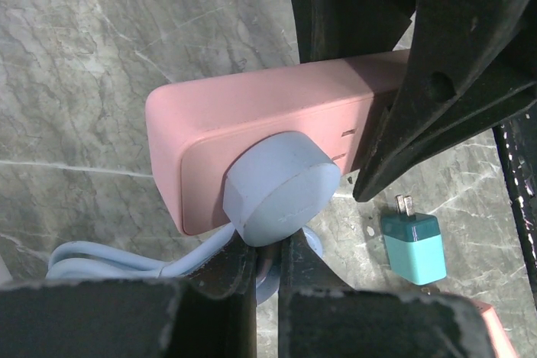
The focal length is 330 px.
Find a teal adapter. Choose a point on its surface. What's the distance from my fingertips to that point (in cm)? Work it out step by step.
Where the fingertips would meet: pixel (276, 224), depth ≈ 14.9 cm
Teal adapter: pixel (409, 228), depth ≈ 22.5 cm
Ahead = object depth − fingertip depth = 22.5 − 14.9 = 7.6 cm
Right of the fingertips ≈ 8.7 cm
Down from the fingertips ≈ 1.2 cm
Distance = √(ahead² + right² + down²) = √(7.6² + 8.7² + 1.2²) = 11.6 cm
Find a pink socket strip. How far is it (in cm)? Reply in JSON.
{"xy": [213, 114], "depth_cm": 8.7}
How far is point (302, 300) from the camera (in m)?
0.03
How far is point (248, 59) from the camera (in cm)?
24.1
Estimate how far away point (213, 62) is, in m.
0.24
